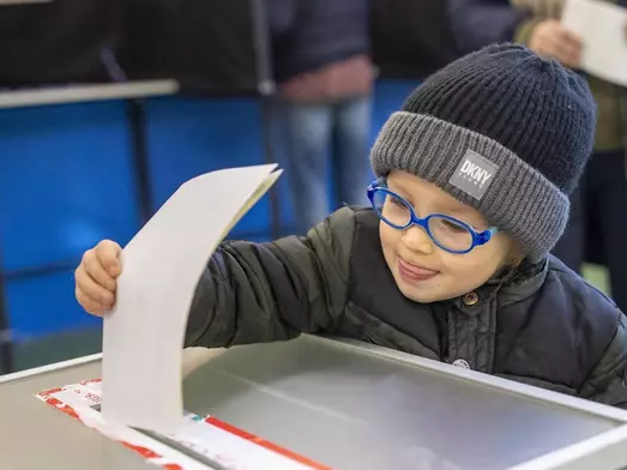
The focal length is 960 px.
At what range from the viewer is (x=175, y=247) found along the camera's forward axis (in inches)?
27.6

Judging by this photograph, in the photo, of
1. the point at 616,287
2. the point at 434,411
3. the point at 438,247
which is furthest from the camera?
the point at 616,287

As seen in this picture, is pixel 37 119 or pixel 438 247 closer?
pixel 438 247

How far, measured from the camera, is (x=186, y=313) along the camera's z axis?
0.68 meters

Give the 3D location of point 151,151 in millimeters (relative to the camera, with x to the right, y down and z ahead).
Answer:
(-565, -291, 3346)

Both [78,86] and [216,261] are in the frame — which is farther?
[78,86]

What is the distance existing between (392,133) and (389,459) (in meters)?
0.43

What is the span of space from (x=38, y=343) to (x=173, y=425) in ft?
8.20

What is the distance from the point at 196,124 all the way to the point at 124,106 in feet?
0.84

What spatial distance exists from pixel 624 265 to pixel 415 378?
1.20 m

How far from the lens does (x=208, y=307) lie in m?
0.86

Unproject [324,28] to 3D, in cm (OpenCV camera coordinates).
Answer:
(3, -59, 273)

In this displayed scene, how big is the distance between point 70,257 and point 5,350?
2.25ft

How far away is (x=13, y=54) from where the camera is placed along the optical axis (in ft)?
9.93

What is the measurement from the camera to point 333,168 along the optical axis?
307 cm

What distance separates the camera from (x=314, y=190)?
2.93m

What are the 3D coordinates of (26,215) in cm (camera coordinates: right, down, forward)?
(-93, -6, 311)

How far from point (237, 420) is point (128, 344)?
0.33ft

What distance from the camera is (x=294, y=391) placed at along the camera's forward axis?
0.77 metres

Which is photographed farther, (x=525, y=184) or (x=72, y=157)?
(x=72, y=157)

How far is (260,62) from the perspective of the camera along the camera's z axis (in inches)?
108

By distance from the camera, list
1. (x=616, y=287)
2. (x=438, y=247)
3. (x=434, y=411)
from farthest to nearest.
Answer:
(x=616, y=287), (x=438, y=247), (x=434, y=411)

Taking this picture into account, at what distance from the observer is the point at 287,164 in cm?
303
